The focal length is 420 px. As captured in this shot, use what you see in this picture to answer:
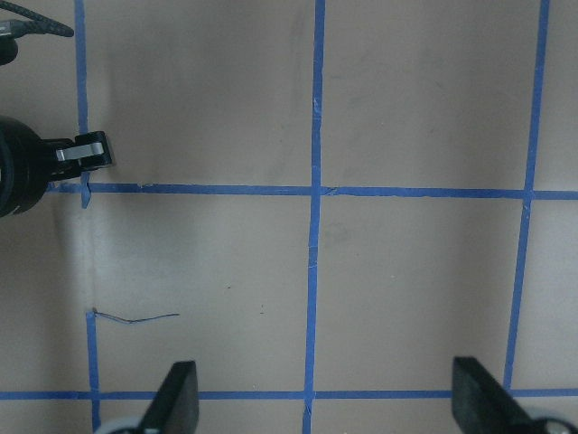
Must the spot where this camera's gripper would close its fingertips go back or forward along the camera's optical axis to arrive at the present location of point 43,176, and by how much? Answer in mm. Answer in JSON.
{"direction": "forward", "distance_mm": 151}

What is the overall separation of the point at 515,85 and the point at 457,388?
16.32 inches

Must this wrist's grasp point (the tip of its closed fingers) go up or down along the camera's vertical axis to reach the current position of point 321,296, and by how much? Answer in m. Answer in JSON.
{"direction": "down", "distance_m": 0.032}

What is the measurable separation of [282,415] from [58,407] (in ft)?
0.85

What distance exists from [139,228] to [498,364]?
446 mm

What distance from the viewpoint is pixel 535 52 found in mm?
448

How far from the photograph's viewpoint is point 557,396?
51.0cm

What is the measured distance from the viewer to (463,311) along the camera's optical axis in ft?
1.60

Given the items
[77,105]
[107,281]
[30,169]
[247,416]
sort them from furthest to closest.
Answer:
[247,416]
[107,281]
[77,105]
[30,169]

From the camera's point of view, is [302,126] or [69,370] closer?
[302,126]

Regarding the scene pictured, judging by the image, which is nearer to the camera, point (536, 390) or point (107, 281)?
point (107, 281)

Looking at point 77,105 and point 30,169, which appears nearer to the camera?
point 30,169

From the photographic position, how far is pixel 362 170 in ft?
1.51

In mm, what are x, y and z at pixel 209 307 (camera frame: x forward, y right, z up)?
(475, -91, -103)

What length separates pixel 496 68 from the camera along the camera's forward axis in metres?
0.45

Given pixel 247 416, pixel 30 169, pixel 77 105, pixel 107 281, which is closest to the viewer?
pixel 30 169

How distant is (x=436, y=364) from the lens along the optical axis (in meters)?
0.50

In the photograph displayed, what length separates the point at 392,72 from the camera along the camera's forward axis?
445 millimetres

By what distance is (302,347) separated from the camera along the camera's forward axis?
487mm

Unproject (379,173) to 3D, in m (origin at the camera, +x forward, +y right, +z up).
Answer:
(0.461, 0.097, 0.048)

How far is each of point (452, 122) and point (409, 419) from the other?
0.35 meters

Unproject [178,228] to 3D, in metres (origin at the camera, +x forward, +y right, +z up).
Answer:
(0.460, -0.123, -0.012)

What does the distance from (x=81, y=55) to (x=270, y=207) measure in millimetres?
249

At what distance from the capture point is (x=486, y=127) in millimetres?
458

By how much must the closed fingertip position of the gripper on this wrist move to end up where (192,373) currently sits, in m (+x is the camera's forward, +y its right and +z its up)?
(-0.021, -0.044, 0.006)

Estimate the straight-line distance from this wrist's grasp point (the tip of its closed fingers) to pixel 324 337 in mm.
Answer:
337

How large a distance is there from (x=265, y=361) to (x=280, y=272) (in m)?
0.11
